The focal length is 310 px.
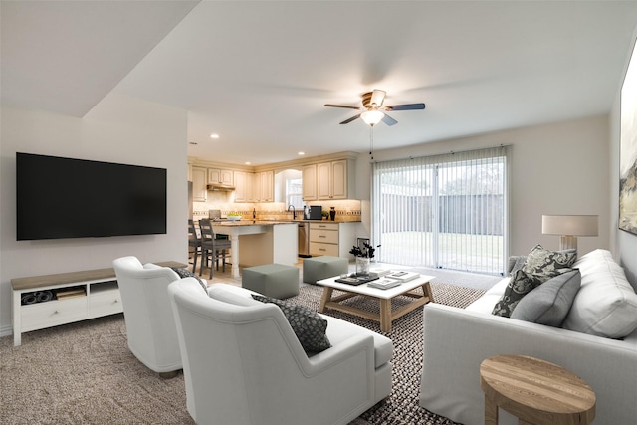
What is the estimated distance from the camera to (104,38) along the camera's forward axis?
5.89 ft

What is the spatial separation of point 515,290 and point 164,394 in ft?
7.05

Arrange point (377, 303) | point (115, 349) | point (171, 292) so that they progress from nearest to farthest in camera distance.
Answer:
point (171, 292), point (115, 349), point (377, 303)

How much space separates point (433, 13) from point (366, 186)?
5.06m

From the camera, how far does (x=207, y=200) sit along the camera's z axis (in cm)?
812

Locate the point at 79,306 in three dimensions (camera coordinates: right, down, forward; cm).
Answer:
(-220, 86, 285)

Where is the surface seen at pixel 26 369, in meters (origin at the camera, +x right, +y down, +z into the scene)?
(-2.08, 1.12, 2.21)

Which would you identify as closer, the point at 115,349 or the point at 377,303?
the point at 115,349

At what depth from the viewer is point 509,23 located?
2.15 metres

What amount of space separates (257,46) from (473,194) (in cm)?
452

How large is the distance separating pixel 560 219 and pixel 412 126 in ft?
7.63

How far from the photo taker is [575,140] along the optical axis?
452cm

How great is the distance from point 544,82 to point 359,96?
1857mm

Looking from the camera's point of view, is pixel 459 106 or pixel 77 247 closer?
pixel 77 247

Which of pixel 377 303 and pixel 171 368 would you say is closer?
pixel 171 368

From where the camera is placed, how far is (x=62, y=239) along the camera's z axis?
308cm

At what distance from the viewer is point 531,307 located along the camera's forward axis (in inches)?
58.2

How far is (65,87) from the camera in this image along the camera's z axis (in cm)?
244

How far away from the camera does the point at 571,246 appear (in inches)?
146

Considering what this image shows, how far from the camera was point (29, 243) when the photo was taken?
2924mm

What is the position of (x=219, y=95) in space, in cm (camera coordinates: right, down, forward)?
(-110, -130, 344)

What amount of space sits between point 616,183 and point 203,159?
7587mm

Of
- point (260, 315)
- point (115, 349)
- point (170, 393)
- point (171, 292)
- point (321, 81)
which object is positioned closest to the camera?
point (260, 315)
